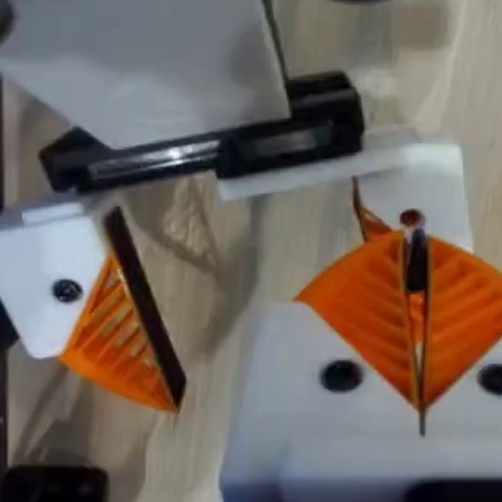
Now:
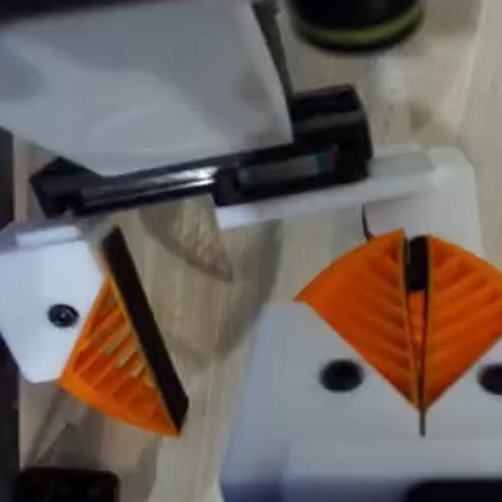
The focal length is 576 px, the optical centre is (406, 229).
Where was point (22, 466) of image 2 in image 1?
[10, 464]
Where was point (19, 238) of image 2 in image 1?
[24, 214]
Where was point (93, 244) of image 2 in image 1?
[97, 220]
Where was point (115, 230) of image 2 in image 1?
[117, 208]
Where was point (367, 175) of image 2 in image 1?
[362, 149]
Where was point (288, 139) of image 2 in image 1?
[286, 114]
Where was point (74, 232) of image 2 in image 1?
[78, 208]
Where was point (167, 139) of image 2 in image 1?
[175, 114]
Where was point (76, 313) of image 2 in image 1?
[79, 289]
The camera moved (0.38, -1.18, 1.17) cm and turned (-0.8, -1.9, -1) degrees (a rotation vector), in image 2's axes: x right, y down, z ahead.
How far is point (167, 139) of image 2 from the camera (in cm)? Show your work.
In image 1: (175, 114)
Lens distortion: small
Without the rotation = (175, 114) rotated by (0.8, 1.9, 1) degrees = (198, 103)
Shift in y = 103 − 139 = -36 px
Pixels from centre = 103 − 229 = -126 px
Depth = (focal length × move down − pixels from centre × move ahead) ÷ shift = (576 × (-1.18) − (-126) × 1.17) ÷ (-36) = (-679.68 − (-147.42)) ÷ (-36) = -532.26 ÷ (-36) = 14.8 cm
